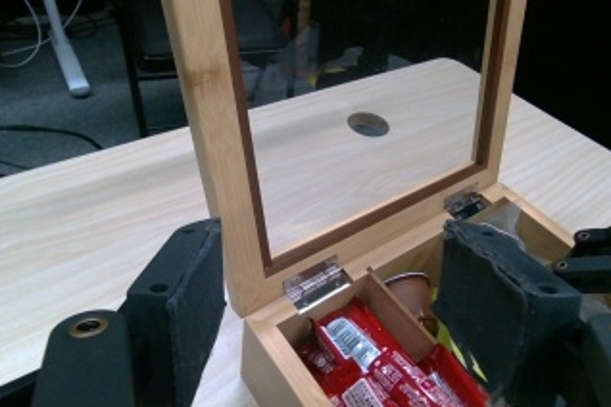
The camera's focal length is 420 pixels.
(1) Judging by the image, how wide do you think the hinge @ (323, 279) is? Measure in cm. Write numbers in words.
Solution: two centimetres
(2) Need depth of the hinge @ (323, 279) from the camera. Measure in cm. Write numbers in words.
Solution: twenty-four centimetres
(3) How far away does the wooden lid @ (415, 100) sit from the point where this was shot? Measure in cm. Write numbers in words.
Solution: twenty-five centimetres
